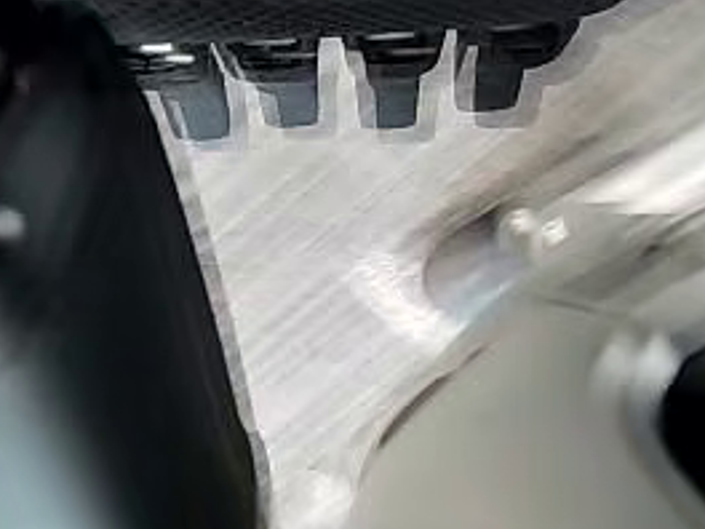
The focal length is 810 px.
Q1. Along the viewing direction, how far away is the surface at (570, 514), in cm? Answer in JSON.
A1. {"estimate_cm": 6.2}

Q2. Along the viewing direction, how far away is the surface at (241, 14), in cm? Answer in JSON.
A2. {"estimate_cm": 6.9}

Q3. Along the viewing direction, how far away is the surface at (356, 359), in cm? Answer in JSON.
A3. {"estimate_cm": 60.3}

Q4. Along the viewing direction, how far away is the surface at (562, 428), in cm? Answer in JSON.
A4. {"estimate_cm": 6.9}

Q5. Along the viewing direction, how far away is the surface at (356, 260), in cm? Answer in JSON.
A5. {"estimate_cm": 59.8}

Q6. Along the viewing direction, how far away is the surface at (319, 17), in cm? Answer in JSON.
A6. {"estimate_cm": 6.9}

